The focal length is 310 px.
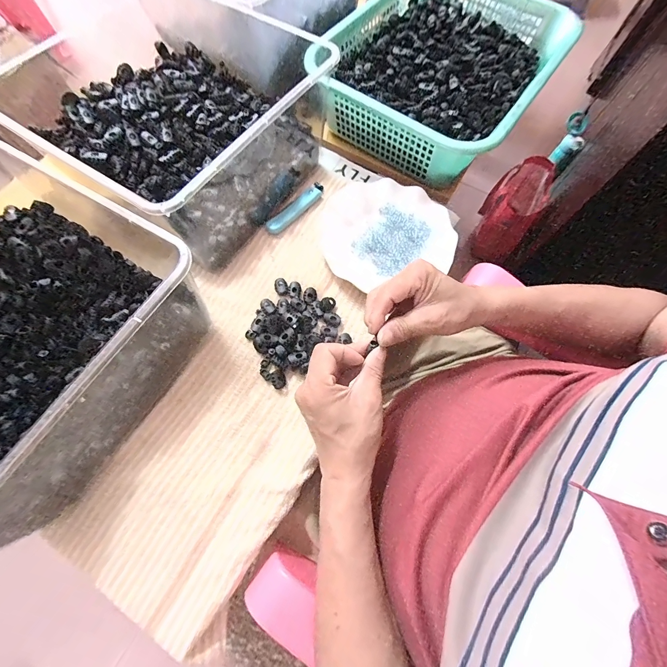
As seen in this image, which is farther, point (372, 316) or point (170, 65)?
point (170, 65)

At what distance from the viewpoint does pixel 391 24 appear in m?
0.50

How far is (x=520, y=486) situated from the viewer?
231 millimetres

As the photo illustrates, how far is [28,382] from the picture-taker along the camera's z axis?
320 mm

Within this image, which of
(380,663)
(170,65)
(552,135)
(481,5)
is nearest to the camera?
(380,663)

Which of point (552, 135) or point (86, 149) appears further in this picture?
point (552, 135)

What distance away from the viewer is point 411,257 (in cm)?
41.3

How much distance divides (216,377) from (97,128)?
1.119ft

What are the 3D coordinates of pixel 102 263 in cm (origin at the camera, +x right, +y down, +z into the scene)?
(-26.9, -8.2, 35.5)

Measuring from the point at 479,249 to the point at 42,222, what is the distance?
104.2 centimetres

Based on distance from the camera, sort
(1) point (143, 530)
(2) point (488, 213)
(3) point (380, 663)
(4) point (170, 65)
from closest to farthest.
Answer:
(3) point (380, 663) → (1) point (143, 530) → (4) point (170, 65) → (2) point (488, 213)

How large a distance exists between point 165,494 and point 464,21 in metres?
0.82

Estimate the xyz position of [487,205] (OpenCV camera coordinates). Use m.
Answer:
(0.451, -0.377, 0.895)

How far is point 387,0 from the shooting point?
0.50 metres

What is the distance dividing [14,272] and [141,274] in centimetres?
13.2

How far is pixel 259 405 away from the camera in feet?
1.16

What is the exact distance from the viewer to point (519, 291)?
32.7cm

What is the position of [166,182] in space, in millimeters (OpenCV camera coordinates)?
(-206, -186, 376)

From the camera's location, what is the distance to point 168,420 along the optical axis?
1.128ft

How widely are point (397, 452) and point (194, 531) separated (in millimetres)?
225

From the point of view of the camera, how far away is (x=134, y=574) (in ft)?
0.97

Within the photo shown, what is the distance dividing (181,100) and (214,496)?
495mm

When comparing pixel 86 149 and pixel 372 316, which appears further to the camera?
pixel 86 149
